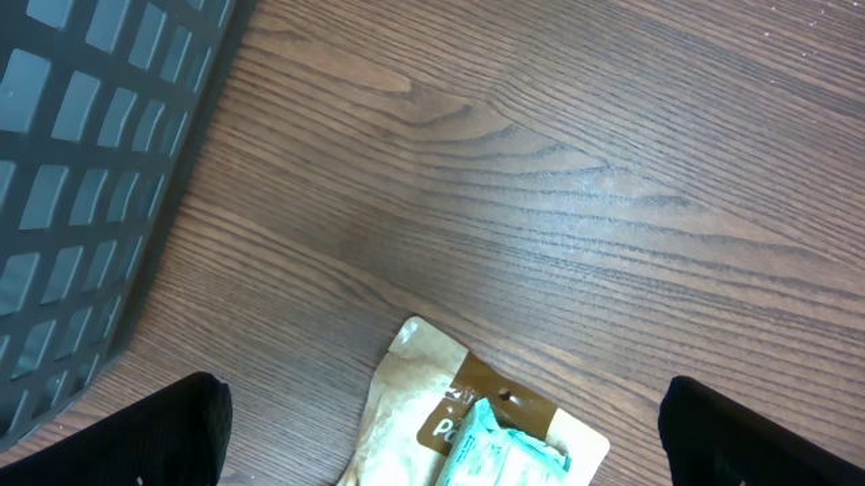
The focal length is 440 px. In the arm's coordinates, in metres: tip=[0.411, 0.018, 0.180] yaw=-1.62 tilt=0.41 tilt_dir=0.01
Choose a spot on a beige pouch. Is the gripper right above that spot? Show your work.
Beige pouch: at (434, 378)
Spot straight below the gripper: (442, 284)
Error right in the image ≈ -0.004 m
Error up in the image ≈ -0.055 m
Image right, in the arm's axes = (cos(yaw), sin(yaw)) = (cos(-1.62), sin(-1.62)) = (-0.049, -0.999)
Image up, in the arm's axes = (-sin(yaw), cos(yaw)) = (0.999, -0.049)
Move = error right * image right + error up * image up = -0.004 * (-0.049, -0.999) + (-0.055) * (0.999, -0.049) = (-0.055, 0.007) m
Target = tip + move = (0.411, 0.018) + (-0.055, 0.007) = (0.356, 0.025) m
Distance to move = sqrt((-0.055)^2 + 0.007^2) = 0.055 m
Lined up (within 0.02 m)? 0.055 >= 0.02, so no
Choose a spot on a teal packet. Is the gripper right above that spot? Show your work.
Teal packet: at (500, 458)
Spot straight below the gripper: (442, 284)
Error right in the image ≈ 0.034 m
Error up in the image ≈ -0.094 m
Image right, in the arm's axes = (cos(yaw), sin(yaw)) = (cos(-1.62), sin(-1.62)) = (-0.049, -0.999)
Image up, in the arm's axes = (-sin(yaw), cos(yaw)) = (0.999, -0.049)
Move = error right * image right + error up * image up = 0.034 * (-0.049, -0.999) + (-0.094) * (0.999, -0.049) = (-0.096, -0.029) m
Target = tip + move = (0.411, 0.018) + (-0.096, -0.029) = (0.315, -0.011) m
Distance to move = sqrt((-0.096)^2 + (-0.029)^2) = 0.100 m
Lined up (within 0.02 m)? 0.100 >= 0.02, so no
